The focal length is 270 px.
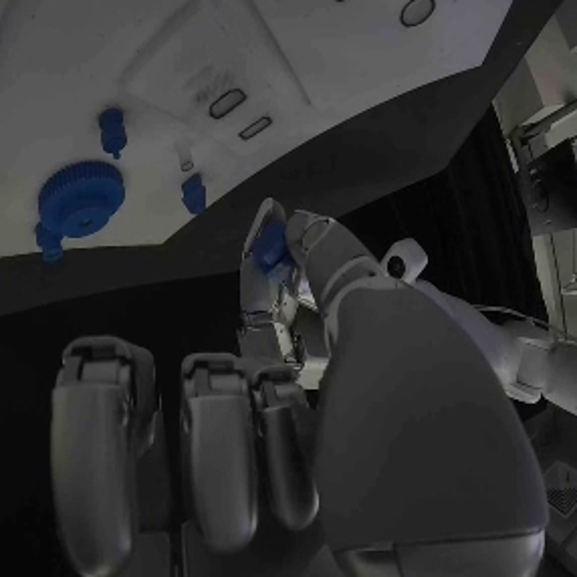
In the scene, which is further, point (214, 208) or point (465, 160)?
point (465, 160)

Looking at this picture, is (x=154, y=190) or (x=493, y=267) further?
(x=493, y=267)

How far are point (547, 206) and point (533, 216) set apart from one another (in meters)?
0.090

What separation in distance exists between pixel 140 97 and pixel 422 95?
0.798 feet

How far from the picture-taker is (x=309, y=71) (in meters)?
0.152

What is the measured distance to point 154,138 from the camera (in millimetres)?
158

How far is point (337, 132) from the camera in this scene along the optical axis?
10.16 inches

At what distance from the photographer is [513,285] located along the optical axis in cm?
98.2

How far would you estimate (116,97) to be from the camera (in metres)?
0.114

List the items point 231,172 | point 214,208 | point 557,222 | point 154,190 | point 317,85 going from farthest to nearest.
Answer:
1. point 557,222
2. point 214,208
3. point 231,172
4. point 154,190
5. point 317,85

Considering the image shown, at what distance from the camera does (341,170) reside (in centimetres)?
36.6

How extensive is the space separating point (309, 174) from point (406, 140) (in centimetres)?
13.9

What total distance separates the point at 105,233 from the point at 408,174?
0.520m

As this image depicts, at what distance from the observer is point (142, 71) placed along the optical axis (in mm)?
104

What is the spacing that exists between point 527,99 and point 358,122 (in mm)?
1264

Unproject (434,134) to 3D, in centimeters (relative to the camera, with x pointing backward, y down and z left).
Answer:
(-33.0, -18.4, -20.3)

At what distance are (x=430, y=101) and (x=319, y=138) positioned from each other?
125 millimetres

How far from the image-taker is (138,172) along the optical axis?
0.593 ft

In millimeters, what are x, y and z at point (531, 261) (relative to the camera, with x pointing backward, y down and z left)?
(-954, -143, -1149)

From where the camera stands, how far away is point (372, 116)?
0.243m

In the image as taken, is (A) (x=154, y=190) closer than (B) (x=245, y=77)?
No

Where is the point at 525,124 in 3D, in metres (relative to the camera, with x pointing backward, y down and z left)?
(-0.910, -0.696, -1.117)

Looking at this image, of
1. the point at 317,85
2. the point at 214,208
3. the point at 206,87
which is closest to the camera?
the point at 206,87
